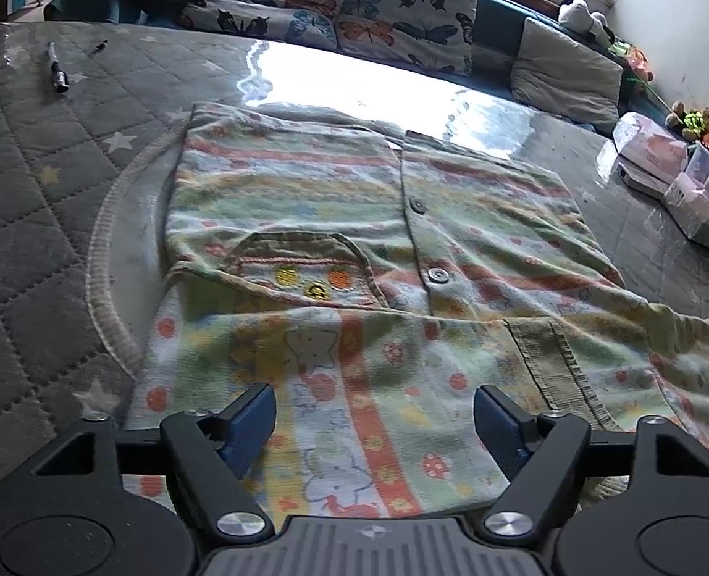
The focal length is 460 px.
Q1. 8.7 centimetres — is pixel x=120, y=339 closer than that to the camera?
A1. no

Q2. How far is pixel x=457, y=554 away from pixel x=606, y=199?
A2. about 50.3 centimetres

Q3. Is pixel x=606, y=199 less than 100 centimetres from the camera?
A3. yes

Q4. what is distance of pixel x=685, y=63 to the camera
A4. about 175.8 centimetres

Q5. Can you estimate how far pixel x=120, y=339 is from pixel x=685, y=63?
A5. about 272.3 centimetres

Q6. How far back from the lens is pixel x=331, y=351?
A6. about 20.1 centimetres

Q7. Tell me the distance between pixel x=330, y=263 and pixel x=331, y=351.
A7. about 6.9 centimetres

